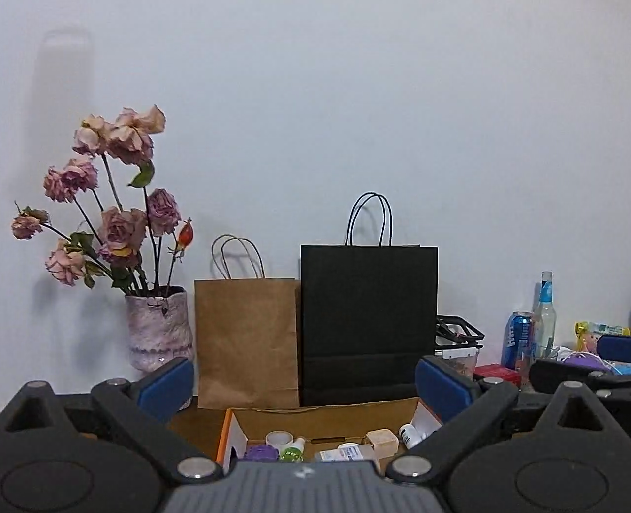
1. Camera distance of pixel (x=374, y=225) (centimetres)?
roughly 76.7 cm
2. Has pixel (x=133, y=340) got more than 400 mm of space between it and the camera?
yes
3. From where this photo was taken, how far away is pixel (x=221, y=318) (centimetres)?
roughly 70.2 cm
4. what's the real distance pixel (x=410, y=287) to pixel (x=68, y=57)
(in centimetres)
roughly 98.6 cm
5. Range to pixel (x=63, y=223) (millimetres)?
roughly 707 mm
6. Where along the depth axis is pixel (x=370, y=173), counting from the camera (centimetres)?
roughly 75.9 cm
